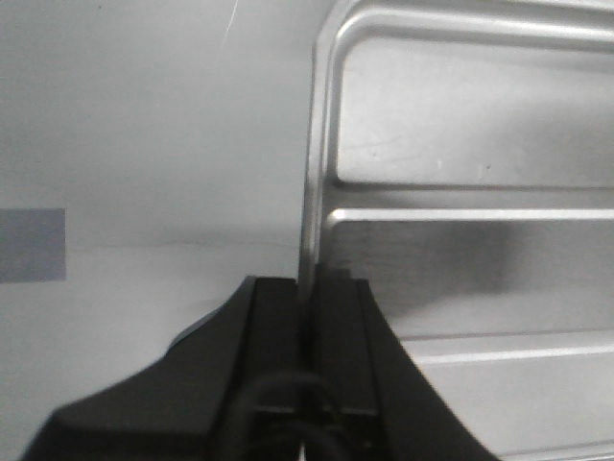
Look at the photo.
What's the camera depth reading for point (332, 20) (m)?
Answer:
approximately 0.117 meters
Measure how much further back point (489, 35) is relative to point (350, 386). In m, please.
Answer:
approximately 0.055 meters
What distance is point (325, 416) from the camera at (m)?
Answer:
approximately 0.071 meters
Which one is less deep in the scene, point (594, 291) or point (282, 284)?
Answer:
point (282, 284)
